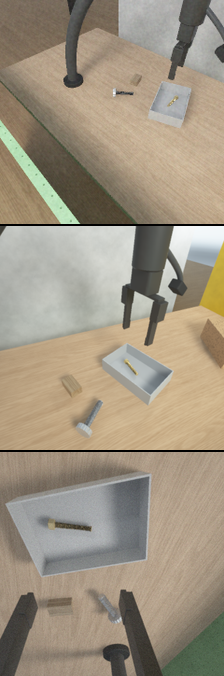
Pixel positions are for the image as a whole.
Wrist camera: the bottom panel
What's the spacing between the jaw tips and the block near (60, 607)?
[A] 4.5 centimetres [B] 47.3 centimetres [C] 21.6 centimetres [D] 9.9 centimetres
C
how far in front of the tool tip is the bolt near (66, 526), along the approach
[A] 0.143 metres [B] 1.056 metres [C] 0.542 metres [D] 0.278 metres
A
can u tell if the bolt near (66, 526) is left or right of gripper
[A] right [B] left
B
